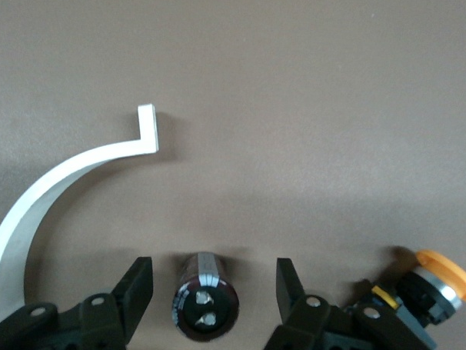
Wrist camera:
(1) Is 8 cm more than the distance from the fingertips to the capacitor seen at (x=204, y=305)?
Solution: Yes
